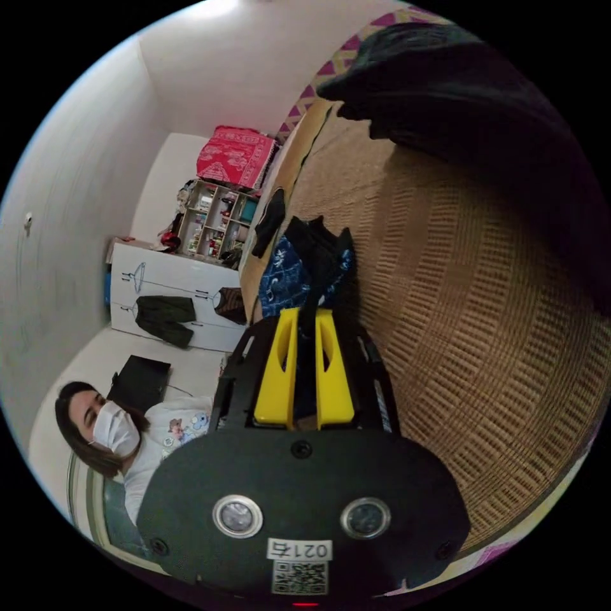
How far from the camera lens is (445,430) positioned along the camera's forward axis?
108 mm

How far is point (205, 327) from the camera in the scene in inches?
102.81

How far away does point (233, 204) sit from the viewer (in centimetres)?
244.4

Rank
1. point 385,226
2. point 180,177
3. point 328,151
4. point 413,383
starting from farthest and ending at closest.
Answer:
1. point 180,177
2. point 328,151
3. point 385,226
4. point 413,383

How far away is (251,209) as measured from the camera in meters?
2.567

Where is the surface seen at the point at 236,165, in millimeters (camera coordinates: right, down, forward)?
(-1005, -2068, 1989)

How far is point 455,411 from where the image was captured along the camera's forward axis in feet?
0.353

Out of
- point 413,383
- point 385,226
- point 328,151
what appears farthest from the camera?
point 328,151

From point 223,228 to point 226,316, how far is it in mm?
1407

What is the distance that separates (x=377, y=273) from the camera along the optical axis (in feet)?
0.737

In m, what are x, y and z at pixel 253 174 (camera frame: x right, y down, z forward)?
(-0.758, -1.941, 2.105)

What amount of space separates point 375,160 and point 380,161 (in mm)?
18

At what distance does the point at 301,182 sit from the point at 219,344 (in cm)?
286.1

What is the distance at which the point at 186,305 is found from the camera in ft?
7.636

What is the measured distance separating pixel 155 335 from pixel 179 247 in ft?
4.719

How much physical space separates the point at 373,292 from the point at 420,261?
7.4 cm

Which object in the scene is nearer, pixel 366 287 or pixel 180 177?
pixel 366 287

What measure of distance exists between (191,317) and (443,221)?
2963mm

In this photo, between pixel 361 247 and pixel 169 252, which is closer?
pixel 361 247

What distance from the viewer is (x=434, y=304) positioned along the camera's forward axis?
15.0cm

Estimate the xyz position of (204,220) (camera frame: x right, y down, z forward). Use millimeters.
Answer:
(-1634, -1432, 2422)

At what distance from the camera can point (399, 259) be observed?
0.195 m
